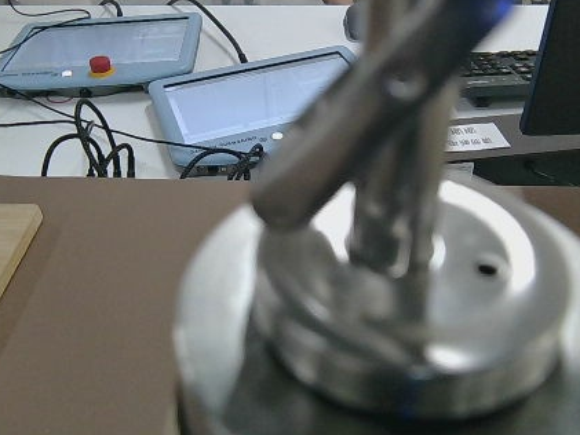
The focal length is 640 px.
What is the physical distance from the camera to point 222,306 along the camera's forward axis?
141 millimetres

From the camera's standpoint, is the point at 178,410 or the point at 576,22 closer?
the point at 178,410

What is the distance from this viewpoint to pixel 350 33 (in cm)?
104.4

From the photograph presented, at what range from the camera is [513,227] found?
5.62 inches

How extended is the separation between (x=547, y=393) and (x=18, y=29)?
1.172 m

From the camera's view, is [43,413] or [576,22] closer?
[43,413]

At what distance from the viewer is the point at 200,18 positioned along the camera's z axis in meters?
1.031

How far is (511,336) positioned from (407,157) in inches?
1.52

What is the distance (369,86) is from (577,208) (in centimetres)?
47.0

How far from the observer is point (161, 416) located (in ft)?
1.264

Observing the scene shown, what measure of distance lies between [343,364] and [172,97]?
76.5 centimetres

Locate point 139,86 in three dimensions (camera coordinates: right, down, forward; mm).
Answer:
(-212, -186, 892)

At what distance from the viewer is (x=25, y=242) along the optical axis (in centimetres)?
49.6

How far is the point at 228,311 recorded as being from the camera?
140mm

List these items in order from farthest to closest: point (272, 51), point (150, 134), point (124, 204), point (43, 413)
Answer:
point (272, 51) → point (150, 134) → point (124, 204) → point (43, 413)

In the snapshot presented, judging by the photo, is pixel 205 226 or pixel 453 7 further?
pixel 205 226

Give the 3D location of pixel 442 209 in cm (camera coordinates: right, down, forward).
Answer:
(3.5, -0.2, 14.4)

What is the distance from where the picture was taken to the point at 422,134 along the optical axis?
0.109m

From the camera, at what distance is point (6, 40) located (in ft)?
3.512

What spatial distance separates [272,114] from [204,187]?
10.38 inches

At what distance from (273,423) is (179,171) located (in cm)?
64.4

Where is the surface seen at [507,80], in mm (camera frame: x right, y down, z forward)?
(293, -185, 848)

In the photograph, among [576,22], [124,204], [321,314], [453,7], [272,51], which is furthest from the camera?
[272,51]
